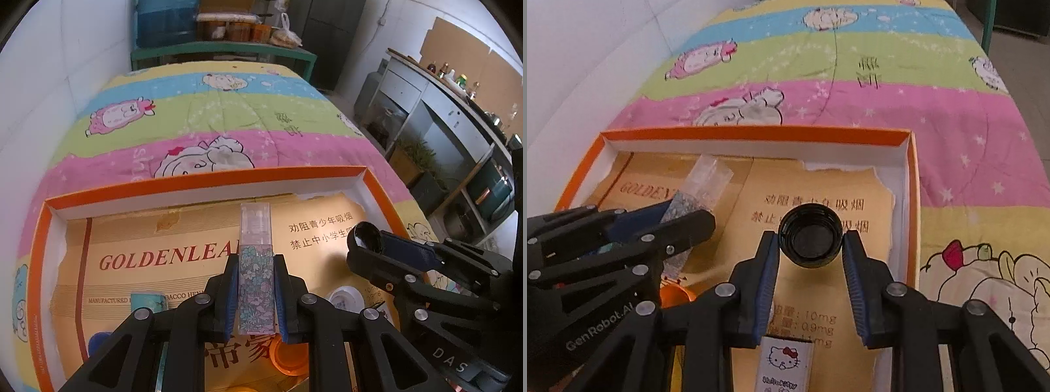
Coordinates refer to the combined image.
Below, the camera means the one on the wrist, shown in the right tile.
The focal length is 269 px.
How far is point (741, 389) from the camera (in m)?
0.103
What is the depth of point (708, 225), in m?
0.150
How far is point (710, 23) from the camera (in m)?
0.485
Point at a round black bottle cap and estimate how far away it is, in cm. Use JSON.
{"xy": [810, 235], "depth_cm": 12.7}
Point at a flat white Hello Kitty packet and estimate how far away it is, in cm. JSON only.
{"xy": [784, 384], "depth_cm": 9.5}
